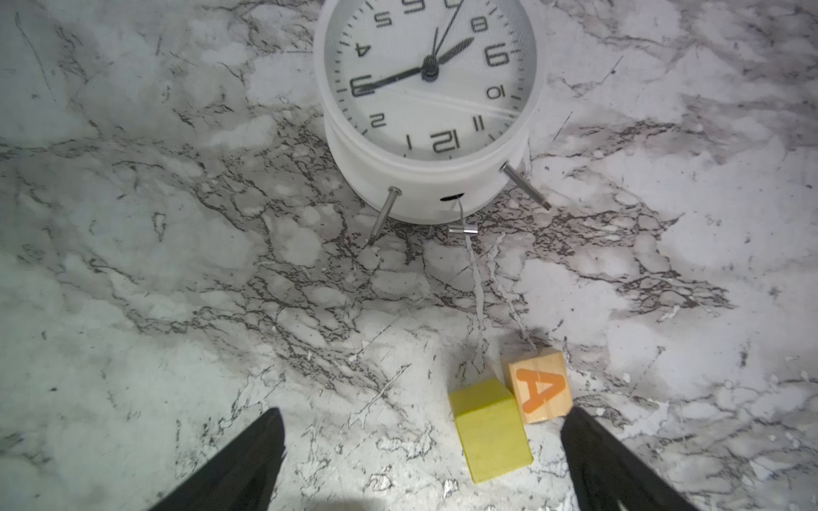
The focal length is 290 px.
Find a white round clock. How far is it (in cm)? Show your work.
Position in the image: (430, 70)
Opposite edges: (324, 111), (533, 111)
Size in pixels = 533 - 324 = 209 px
Physical size ≈ 8.6 cm
Distance from the camera = focal length · physical size / size in pixels = 290 · 8.6 / 209 = 11.9 cm
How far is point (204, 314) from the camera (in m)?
0.164
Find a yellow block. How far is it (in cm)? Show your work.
Position in the image: (484, 407)
Opposite edges: (460, 438), (520, 419)
Size in pixels = √((520 - 460)² + (438 - 419)²) = 63 px
Physical size ≈ 2.9 cm
Distance from the camera = focal length · physical size / size in pixels = 290 · 2.9 / 63 = 13.3 cm
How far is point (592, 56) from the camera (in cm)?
18.0
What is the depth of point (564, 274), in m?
0.169
